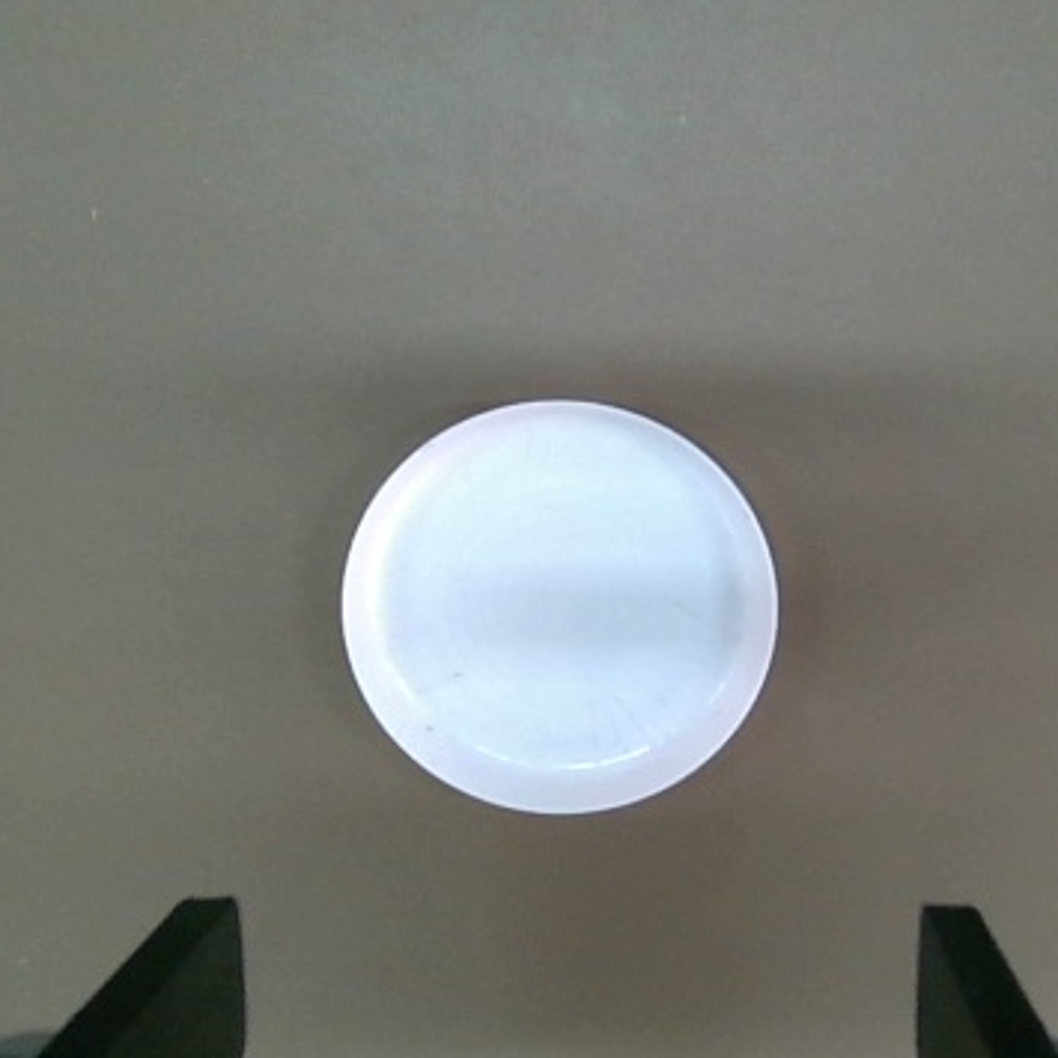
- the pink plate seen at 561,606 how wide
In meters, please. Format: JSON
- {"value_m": 0.185}
